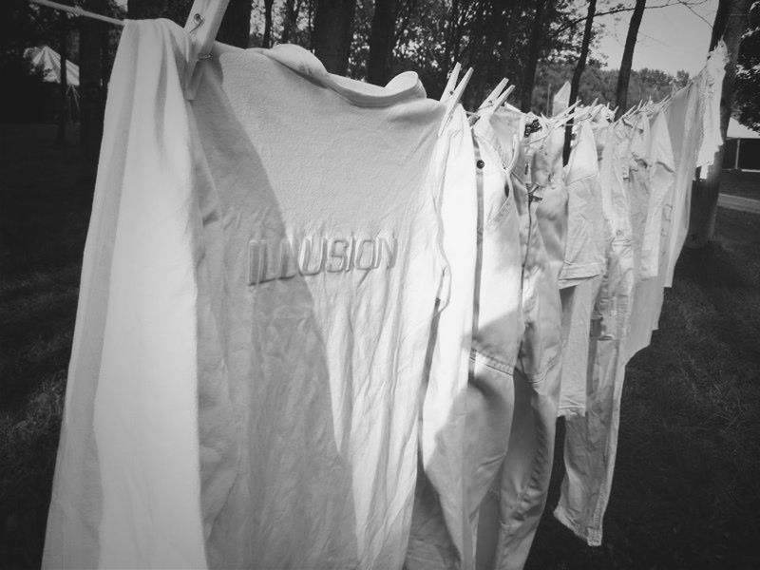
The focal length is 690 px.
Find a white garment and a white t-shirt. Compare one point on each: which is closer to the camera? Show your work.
White garment: at (653, 240), depth ≈ 202.6 cm
White t-shirt: at (582, 212), depth ≈ 156.9 cm
Comparison: 156.9 < 202.6
Answer: white t-shirt
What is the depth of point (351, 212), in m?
1.170
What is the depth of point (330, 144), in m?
1.118
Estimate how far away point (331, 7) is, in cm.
250.5
